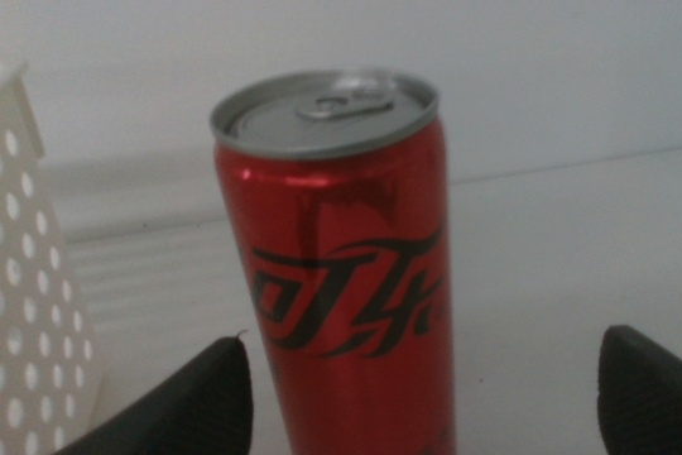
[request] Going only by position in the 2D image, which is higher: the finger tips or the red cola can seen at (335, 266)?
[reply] the red cola can seen at (335, 266)
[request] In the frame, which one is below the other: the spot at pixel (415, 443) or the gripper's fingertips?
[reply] the spot at pixel (415, 443)
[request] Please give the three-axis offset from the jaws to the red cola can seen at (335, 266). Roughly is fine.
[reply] left: 2 centimetres, up: 2 centimetres, forward: 2 centimetres
